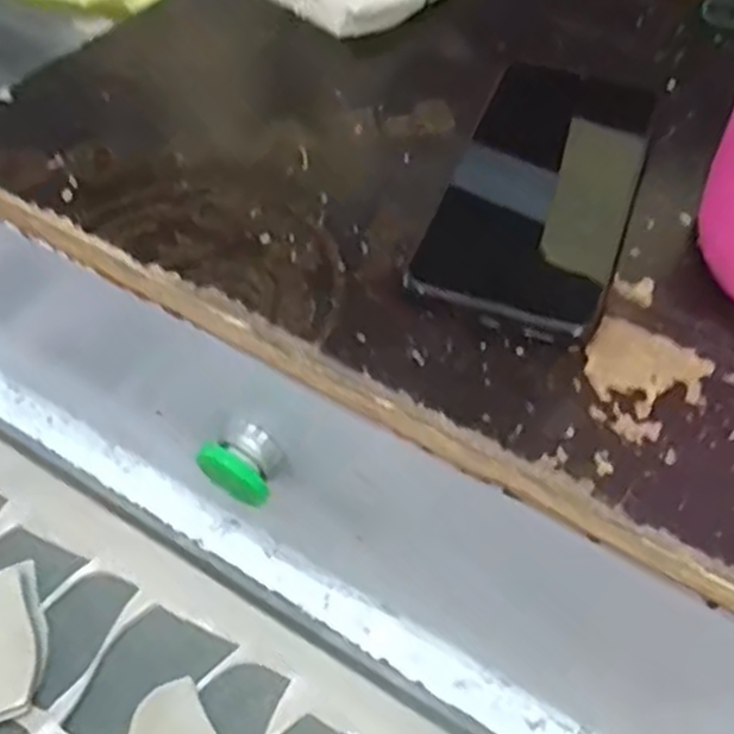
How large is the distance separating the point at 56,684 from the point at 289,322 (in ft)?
1.19

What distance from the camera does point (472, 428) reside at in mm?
291

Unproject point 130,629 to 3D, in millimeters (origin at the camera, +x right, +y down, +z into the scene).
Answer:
(-157, 174, 575)

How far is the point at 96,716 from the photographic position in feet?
1.78

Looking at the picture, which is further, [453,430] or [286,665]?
[286,665]

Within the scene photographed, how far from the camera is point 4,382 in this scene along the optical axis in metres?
0.58

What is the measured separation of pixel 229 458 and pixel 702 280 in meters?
0.22

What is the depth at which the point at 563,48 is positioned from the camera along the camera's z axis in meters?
0.44

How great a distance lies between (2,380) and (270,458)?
28.1 cm

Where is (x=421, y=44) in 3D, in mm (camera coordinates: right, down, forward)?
(30, -179, 467)

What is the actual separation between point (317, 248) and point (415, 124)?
9.5cm

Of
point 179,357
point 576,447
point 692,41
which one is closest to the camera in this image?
point 576,447

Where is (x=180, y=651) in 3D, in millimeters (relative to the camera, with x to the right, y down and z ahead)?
(-121, 185, 562)

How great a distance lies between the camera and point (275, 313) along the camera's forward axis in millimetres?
325

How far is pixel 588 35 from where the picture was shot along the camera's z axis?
0.45 meters

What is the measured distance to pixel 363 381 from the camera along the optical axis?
1.007 ft

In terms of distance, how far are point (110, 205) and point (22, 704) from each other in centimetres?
34.6

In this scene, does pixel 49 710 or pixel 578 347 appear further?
pixel 49 710

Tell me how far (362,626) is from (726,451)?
0.826 feet

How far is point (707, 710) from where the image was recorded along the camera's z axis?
1.681 ft

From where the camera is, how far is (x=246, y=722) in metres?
0.54

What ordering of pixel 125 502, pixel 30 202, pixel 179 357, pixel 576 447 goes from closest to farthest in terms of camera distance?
pixel 576 447, pixel 30 202, pixel 125 502, pixel 179 357

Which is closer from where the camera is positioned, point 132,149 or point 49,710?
point 132,149
